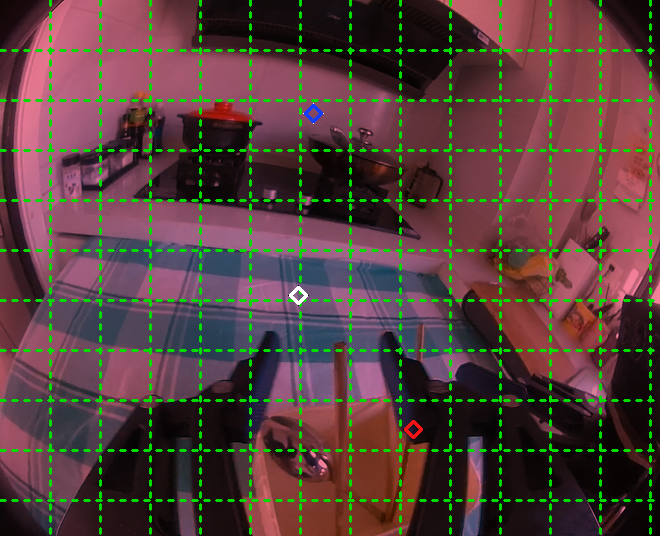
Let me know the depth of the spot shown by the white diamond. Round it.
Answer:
~44 cm
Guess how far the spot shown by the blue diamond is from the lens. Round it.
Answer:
~84 cm
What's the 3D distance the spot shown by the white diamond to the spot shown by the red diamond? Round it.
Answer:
~39 cm
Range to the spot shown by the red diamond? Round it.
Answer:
~6 cm
